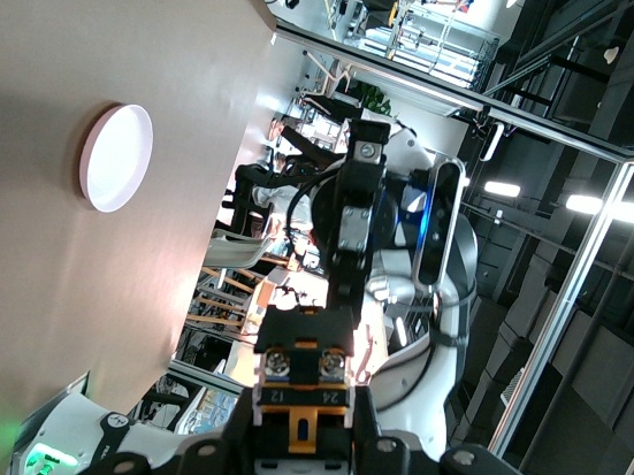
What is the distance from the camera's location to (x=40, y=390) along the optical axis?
79.0cm

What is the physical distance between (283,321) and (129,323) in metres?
1.05

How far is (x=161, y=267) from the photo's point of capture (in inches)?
46.07

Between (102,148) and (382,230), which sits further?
(102,148)

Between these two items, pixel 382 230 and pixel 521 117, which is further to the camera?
pixel 521 117

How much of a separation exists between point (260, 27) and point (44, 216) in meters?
0.86

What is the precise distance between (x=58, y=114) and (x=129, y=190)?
0.24m

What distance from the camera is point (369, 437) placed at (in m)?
0.12

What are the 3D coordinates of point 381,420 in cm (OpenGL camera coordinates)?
(7.5, -21.3, -51.0)

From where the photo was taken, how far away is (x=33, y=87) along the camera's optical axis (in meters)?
0.54

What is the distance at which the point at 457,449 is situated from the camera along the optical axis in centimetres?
10.8

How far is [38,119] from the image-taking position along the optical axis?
0.56 metres

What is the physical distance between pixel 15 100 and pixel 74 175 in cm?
16.7

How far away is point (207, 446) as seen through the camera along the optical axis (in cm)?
11.8

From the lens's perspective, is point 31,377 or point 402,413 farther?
point 31,377

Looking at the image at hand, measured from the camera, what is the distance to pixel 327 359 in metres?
0.13

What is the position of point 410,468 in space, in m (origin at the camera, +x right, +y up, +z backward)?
(0.024, -0.060, -0.113)

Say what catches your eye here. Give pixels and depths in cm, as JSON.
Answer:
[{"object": "switch", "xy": [305, 382], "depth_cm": 13.0}]
